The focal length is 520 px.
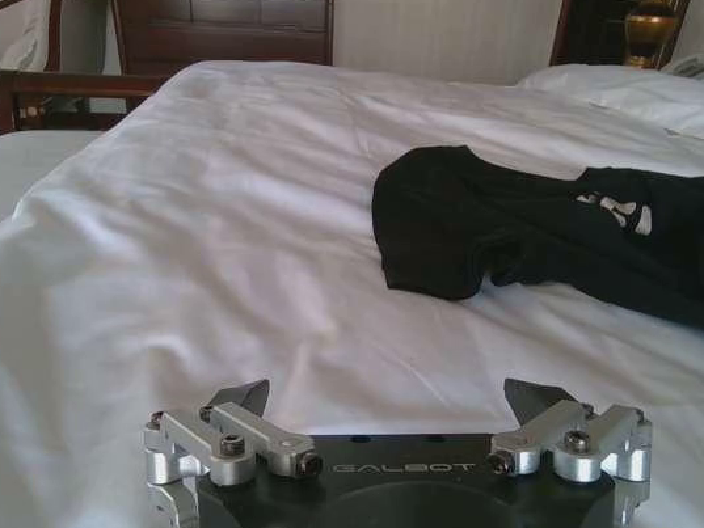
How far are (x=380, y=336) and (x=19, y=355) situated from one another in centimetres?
21.3

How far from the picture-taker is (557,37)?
344.0 cm

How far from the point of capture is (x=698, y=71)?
202.4cm

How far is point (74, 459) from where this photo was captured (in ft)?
0.787

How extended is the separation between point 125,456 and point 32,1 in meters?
3.099

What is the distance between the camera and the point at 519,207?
473 mm

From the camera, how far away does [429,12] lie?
335.7 cm

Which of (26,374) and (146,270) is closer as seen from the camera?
(26,374)

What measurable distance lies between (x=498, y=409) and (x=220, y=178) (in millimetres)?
415

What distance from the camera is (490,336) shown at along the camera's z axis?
34.0 centimetres

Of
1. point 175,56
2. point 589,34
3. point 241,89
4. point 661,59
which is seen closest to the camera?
point 241,89

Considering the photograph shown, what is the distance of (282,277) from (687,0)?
9.305 feet

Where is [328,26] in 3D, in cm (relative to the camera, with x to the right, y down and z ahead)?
(-13.0, -131.8, 287.9)

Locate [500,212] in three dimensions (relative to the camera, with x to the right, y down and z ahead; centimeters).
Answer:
(13.3, -4.6, 46.3)

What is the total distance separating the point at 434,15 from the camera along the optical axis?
336.8 centimetres

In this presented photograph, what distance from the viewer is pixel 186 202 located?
1.678 ft

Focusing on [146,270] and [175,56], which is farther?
[175,56]

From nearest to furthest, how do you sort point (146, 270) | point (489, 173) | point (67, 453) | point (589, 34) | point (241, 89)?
1. point (67, 453)
2. point (146, 270)
3. point (489, 173)
4. point (241, 89)
5. point (589, 34)

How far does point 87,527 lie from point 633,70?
5.086 feet

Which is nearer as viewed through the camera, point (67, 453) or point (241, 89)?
point (67, 453)

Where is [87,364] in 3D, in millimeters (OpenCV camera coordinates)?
(-151, 58, 294)

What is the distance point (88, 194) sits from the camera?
513mm

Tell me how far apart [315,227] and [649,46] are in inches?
97.41
